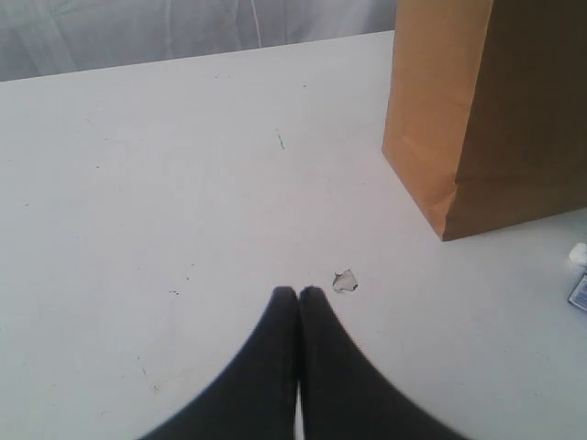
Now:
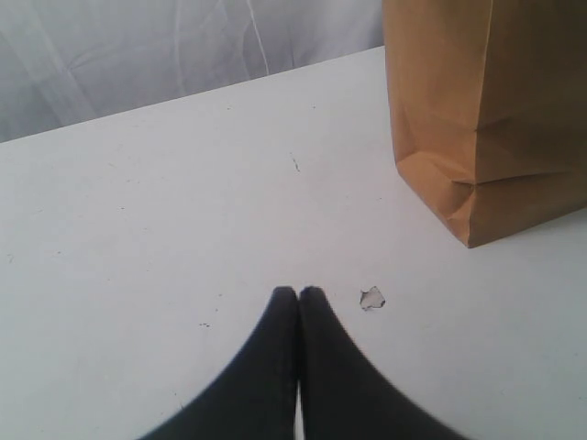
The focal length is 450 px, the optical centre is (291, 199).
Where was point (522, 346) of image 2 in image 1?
[485, 340]
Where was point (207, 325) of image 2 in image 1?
[177, 294]
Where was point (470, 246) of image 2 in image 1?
[444, 239]
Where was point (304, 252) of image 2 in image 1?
[282, 230]
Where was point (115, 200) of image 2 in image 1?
[90, 157]
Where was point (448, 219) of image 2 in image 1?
[428, 209]
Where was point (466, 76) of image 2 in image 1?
[465, 69]
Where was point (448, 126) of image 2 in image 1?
[440, 117]
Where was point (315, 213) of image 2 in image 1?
[295, 191]
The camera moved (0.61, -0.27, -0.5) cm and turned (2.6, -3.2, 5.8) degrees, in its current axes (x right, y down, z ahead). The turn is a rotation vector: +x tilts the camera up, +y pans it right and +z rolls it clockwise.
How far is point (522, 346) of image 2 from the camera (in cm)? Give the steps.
Same point in image 1: (485, 340)
Lens distortion: small
Without the rotation = (485, 340) rotated by (-2.6, 3.2, -5.8) degrees = (534, 344)
Shift in x = 534 - 522 = 12 px
Pixels from centre = 534 - 291 = 243 px
Depth = (focal length × move right - pixels from centre × move ahead) / shift = (450 × 0.61 - 243 × (-0.5)) / 12 = (274.5 - (-121.5)) / 12 = 396 / 12 = 33.0 cm
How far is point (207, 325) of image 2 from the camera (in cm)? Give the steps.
Same point in image 1: (177, 294)
Lens distortion: small
Without the rotation = (177, 294) rotated by (-2.6, 3.2, -5.8) degrees = (213, 324)
Shift in x = 213 - 207 = 6 px, too small to triangulate
Depth ≈ 39.2 cm
